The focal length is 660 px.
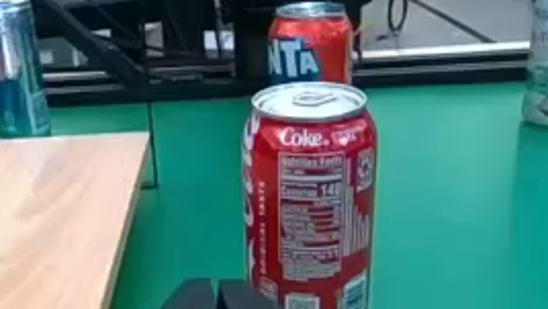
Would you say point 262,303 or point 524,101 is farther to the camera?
point 524,101

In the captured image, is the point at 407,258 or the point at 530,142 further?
the point at 530,142

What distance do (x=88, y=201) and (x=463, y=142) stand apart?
0.349 metres

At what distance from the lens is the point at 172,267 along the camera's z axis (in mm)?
422

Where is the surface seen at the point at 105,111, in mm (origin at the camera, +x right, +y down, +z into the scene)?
(-192, -49, 739)

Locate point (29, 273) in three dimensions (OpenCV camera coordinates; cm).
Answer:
(-12.6, 6.1, 32.5)

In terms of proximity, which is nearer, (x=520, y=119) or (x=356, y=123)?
(x=356, y=123)

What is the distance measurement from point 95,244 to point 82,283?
0.039m

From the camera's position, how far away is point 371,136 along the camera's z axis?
0.333 meters

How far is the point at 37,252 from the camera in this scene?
0.345 meters

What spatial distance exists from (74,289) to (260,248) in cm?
9.7

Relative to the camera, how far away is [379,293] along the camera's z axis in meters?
0.395

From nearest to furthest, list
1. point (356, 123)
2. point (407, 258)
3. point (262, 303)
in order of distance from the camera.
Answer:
point (262, 303)
point (356, 123)
point (407, 258)

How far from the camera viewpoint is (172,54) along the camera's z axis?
2.624 feet

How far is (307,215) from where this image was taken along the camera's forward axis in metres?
0.328

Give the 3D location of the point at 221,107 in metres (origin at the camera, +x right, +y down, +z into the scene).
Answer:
(-0.059, -0.050, 0.726)

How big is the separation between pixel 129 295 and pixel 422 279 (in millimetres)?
174

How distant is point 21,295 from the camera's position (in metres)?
0.307

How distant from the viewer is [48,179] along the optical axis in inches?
17.46

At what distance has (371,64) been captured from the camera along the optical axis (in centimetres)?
81.3

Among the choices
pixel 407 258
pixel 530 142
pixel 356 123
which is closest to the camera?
pixel 356 123

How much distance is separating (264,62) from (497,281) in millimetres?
404

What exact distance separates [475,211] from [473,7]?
126.50 inches
